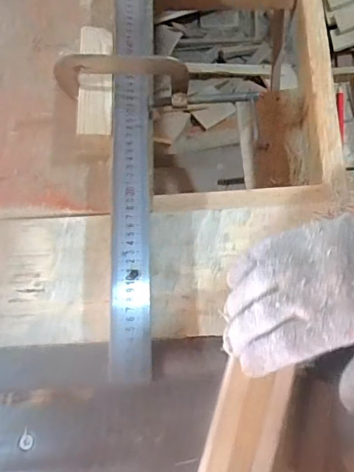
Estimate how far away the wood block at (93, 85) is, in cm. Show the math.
Endpoints: (96, 26), (93, 135)
True span: about 13.1 cm
Apparent span = sqrt((96 - 93)^2 + (135 - 26)^2) = 109 px
Focal length: about 440 px
Depth = focal length * true span / apparent span = 440 * 13.1 / 109 = 52.9 cm
